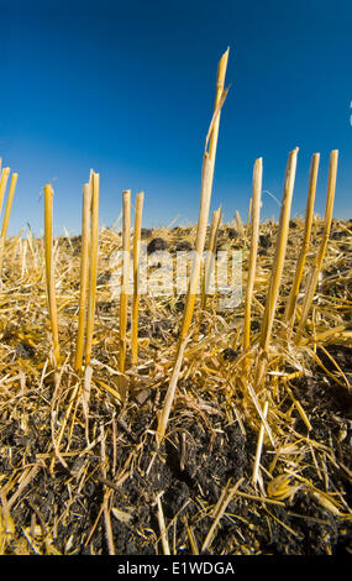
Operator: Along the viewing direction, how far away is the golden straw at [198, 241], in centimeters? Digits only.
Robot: 25.3
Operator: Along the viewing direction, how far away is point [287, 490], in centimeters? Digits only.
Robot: 26.7
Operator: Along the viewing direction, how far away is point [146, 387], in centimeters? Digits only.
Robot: 32.0
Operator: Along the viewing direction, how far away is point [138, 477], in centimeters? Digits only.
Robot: 28.1
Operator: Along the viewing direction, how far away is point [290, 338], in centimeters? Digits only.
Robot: 33.5
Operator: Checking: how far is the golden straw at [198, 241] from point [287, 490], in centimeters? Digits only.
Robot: 17.8
